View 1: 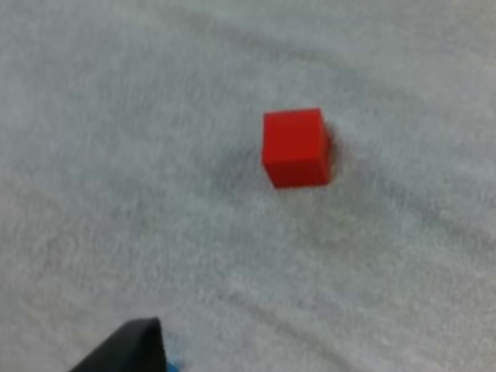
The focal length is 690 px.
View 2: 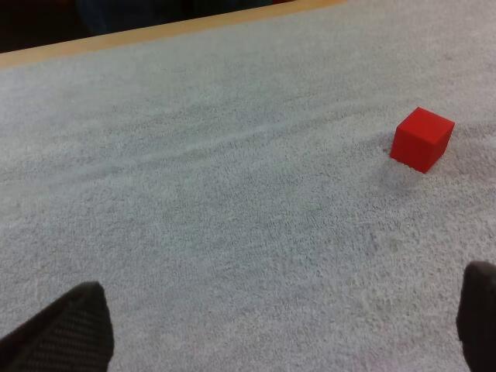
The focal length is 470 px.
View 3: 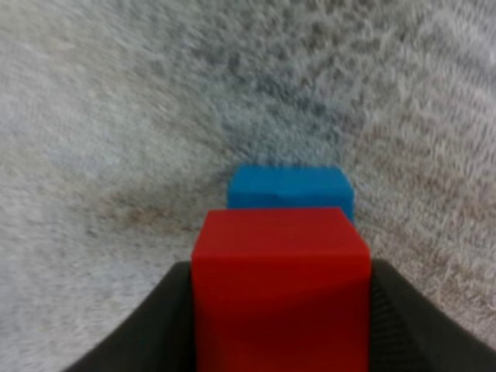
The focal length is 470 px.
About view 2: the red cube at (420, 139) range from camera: 43.4 centimetres
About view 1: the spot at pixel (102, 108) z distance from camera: 56.2 centimetres
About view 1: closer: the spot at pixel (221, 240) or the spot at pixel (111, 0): the spot at pixel (221, 240)
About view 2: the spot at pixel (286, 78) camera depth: 58.8 centimetres
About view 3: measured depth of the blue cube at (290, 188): 15.4 centimetres
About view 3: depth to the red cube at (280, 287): 11.1 centimetres
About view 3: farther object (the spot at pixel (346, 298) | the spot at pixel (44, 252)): the spot at pixel (44, 252)
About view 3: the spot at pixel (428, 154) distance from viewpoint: 18.1 centimetres
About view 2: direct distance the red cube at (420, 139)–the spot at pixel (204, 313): 24.8 centimetres
